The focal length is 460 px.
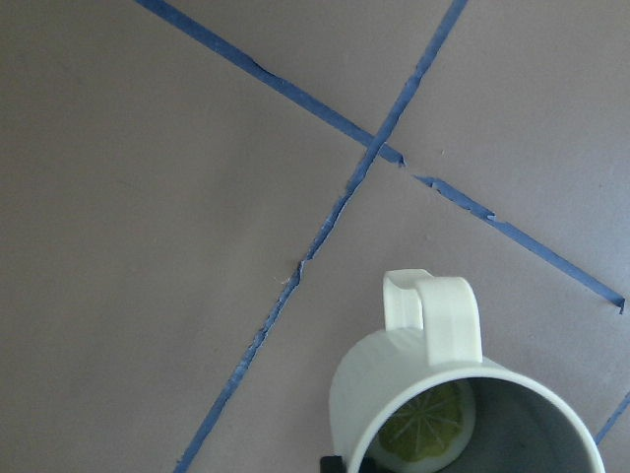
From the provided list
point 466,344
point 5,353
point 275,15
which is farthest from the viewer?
point 5,353

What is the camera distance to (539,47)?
0.357 meters

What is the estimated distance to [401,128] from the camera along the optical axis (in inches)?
13.87

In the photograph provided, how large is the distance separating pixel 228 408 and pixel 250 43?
0.289 metres

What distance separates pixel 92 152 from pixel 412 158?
9.23 inches

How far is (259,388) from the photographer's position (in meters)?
0.391

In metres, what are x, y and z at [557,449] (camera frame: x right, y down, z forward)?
(0.085, 0.074, 0.160)

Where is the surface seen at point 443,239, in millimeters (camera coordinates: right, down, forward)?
(108, 1, 387)

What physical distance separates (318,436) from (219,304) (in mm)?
159

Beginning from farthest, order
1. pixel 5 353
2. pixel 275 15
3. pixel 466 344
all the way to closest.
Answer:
pixel 5 353
pixel 275 15
pixel 466 344

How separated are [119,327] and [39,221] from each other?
0.315 ft

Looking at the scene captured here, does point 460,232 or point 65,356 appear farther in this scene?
point 460,232

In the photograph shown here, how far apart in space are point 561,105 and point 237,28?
0.868 feet

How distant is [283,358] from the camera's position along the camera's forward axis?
38.7 centimetres

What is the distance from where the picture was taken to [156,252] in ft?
1.117

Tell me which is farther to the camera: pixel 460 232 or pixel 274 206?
pixel 460 232

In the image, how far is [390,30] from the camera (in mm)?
330

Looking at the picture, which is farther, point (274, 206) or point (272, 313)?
point (272, 313)

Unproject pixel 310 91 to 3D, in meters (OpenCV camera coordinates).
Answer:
(-0.004, -0.107, 0.331)

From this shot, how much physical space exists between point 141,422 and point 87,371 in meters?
0.063

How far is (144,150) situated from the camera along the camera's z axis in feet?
1.046

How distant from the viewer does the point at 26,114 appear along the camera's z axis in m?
0.297

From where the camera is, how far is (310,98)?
33.2 centimetres
